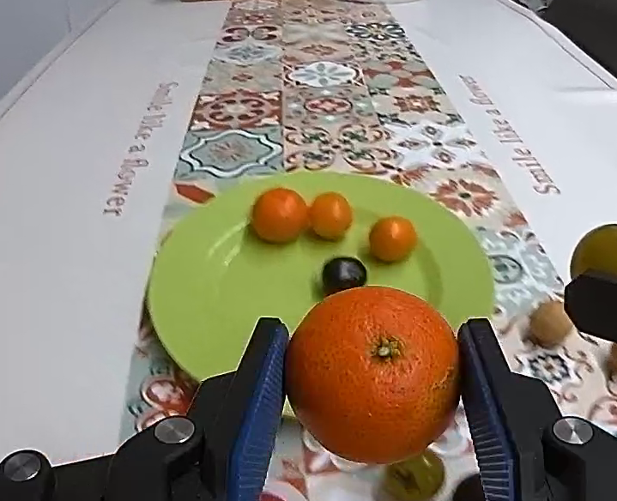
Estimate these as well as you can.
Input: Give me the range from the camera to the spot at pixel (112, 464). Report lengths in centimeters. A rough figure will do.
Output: About 8 centimeters.
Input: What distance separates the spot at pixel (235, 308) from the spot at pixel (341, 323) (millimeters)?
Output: About 227 millimeters.
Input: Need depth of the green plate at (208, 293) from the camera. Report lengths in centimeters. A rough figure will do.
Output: About 34 centimeters.
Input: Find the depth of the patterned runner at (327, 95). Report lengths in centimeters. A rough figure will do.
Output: About 59 centimeters.
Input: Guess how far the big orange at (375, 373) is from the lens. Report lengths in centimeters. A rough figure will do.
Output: About 10 centimeters.
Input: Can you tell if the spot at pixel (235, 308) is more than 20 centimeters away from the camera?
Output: Yes.
